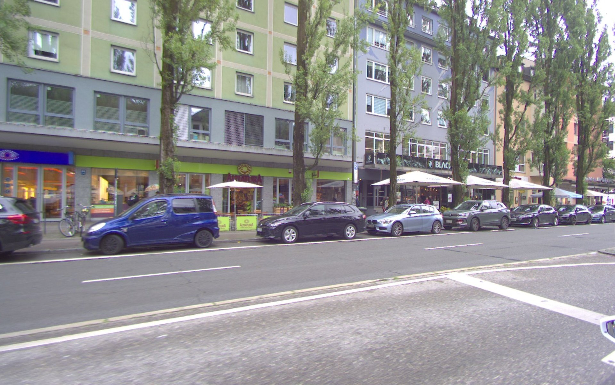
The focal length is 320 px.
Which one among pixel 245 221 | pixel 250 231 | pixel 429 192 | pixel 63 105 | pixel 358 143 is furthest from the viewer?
pixel 429 192

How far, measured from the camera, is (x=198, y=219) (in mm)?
10099

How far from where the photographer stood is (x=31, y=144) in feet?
53.5

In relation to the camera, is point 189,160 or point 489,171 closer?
point 189,160

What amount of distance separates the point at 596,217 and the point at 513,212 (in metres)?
10.9

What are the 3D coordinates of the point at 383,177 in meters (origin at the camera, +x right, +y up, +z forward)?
(5.72, 1.27, 24.62)

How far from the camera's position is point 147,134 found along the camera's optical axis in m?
17.3

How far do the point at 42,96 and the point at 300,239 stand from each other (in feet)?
52.9

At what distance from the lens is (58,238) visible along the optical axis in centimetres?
1111

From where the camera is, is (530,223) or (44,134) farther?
(530,223)

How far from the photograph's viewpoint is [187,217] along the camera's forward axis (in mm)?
9915

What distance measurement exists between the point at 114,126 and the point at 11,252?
41.2 ft

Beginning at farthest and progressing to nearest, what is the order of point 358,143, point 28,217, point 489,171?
1. point 489,171
2. point 358,143
3. point 28,217

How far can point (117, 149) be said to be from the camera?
59.6ft

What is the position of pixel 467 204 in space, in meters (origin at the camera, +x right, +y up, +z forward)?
(9.38, -0.55, 18.77)

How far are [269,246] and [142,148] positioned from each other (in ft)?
41.3

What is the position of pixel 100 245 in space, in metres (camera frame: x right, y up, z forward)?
(-5.77, -1.34, 8.68)

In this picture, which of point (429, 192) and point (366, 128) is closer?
point (366, 128)

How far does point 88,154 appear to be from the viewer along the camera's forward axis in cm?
1747

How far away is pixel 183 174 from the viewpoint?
20026mm

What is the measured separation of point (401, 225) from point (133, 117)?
53.4 feet

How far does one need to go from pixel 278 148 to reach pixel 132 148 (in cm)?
870

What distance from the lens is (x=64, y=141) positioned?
54.7 ft
